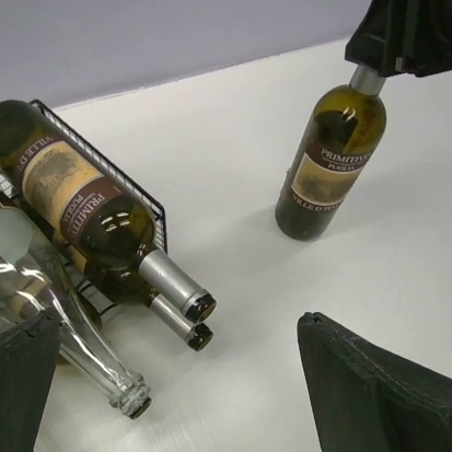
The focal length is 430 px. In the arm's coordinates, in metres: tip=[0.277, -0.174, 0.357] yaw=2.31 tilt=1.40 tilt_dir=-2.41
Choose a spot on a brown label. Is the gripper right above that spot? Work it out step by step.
Brown label: pixel (325, 175)
Spot straight below the gripper: (165, 450)
Gap right in the image ≈ 0.157 m
Gap up in the image ≈ 0.255 m
Image right, in the arm's axes = (cos(yaw), sin(yaw)) = (cos(2.31), sin(2.31)) = (-0.674, 0.739)
Image up, in the arm's axes = (-sin(yaw), cos(yaw)) = (-0.739, -0.674)
Move = gap right × image right + gap up × image up = 0.157 × (-0.674, 0.739) + 0.255 × (-0.739, -0.674) = (-0.294, -0.056) m
New position = tip + move = (0.277, -0.174) + (-0.294, -0.056) = (-0.017, -0.230) m
Length of the move = √((-0.294)² + (-0.056)²) = 0.299 m
Lined up (within 0.02 m)? 0.299 ≥ 0.02, so no
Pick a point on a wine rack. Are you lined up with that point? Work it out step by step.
Wine rack: pixel (160, 219)
Spot straight below the gripper: (165, 450)
Gap right in the image ≈ -0.015 m
Gap up in the image ≈ 0.197 m
Image right, in the arm's axes = (cos(yaw), sin(yaw)) = (cos(2.31), sin(2.31)) = (-0.674, 0.739)
Image up, in the arm's axes = (-sin(yaw), cos(yaw)) = (-0.739, -0.674)
Move = gap right × image right + gap up × image up = -0.015 × (-0.674, 0.739) + 0.197 × (-0.739, -0.674) = (-0.135, -0.144) m
New position = tip + move = (0.277, -0.174) + (-0.135, -0.144) = (0.142, -0.318) m
Length of the move = √((-0.135)² + (-0.144)²) = 0.197 m
Lined up (within 0.02 m)? 0.197 ≥ 0.02, so no
